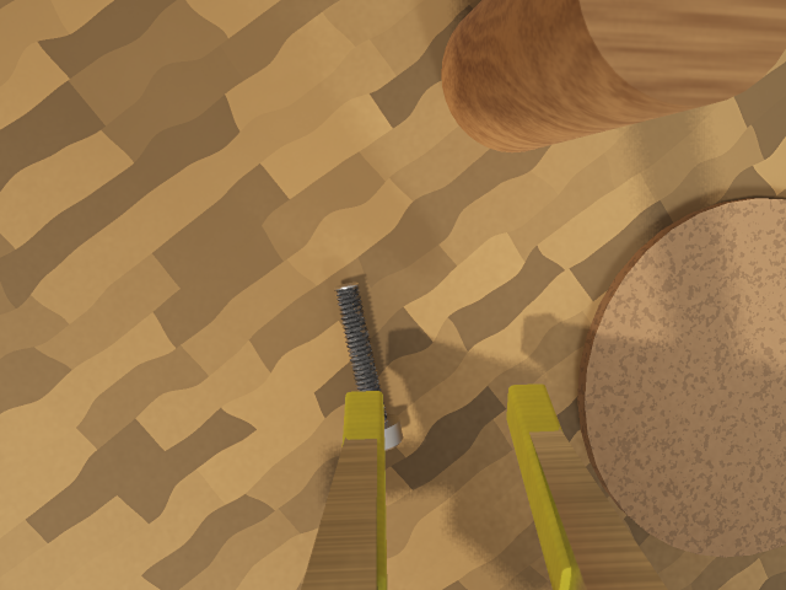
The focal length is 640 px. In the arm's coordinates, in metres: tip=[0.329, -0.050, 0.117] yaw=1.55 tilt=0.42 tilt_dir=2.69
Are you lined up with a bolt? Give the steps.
Bolt: at (364, 354)
Going straight down, the gripper lands at: (408, 367)
Offset right in the image ≈ -0.013 m
Offset up in the image ≈ 0.006 m
Image right, in the arm's axes = (cos(yaw), sin(yaw)) = (cos(1.55), sin(1.55)) = (0.021, 1.000)
Image up, in the arm's axes = (-sin(yaw), cos(yaw)) = (-1.000, 0.021)
Move = offset right × image right + offset up × image up = -0.013 × (0.021, 1.000) + 0.006 × (-1.000, 0.021) = (-0.006, -0.013) m
New position = tip + move = (0.329, -0.050) + (-0.006, -0.013) = (0.323, -0.063) m
Length of the move = √((-0.006)² + (-0.013)²) = 0.014 m
Lined up (within 0.02 m)? 0.014 < 0.02, so yes
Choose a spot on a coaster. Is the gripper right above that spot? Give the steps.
Coaster: at (695, 382)
Going straight down, the gripper lands at: (408, 367)
Offset right in the image ≈ 0.077 m
Offset up in the image ≈ -0.010 m
Image right, in the arm's axes = (cos(yaw), sin(yaw)) = (cos(1.55), sin(1.55)) = (0.021, 1.000)
Image up, in the arm's axes = (-sin(yaw), cos(yaw)) = (-1.000, 0.021)
Move = offset right × image right + offset up × image up = 0.077 × (0.021, 1.000) + (-0.010) × (-1.000, 0.021) = (0.012, 0.077) m
New position = tip + move = (0.329, -0.050) + (0.012, 0.077) = (0.341, 0.027) m
Length of the move = √(0.012² + 0.077²) = 0.078 m
Lined up (within 0.02 m)? 0.078 ≥ 0.02, so no
